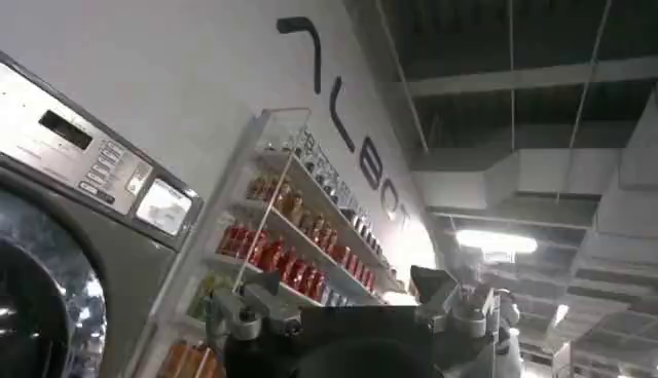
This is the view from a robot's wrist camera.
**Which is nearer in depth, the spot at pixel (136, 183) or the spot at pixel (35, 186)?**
The spot at pixel (35, 186).

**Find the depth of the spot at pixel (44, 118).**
Around 54.1 cm.

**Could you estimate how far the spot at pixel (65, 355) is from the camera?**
Around 62.3 cm.

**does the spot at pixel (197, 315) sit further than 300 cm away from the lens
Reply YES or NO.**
NO.

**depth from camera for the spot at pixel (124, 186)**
Around 67.2 cm.

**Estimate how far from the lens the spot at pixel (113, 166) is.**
Around 64.7 cm.

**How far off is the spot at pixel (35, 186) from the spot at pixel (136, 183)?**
Around 17.1 cm.

